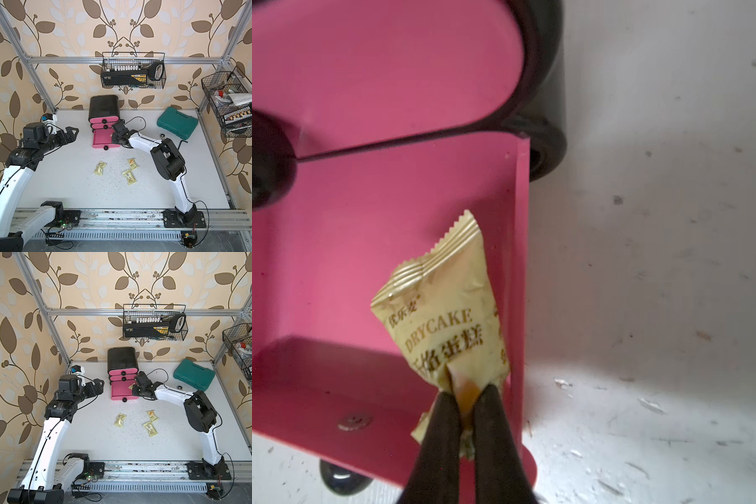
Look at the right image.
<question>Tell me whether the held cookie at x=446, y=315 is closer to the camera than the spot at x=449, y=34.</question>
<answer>No.</answer>
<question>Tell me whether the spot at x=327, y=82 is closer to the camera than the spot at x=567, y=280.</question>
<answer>Yes.</answer>
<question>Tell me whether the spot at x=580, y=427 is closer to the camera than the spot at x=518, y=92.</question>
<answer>No.</answer>
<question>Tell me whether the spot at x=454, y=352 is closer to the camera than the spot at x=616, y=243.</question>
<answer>Yes.</answer>
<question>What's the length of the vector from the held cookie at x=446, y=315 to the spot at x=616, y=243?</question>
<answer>9.7 cm.</answer>
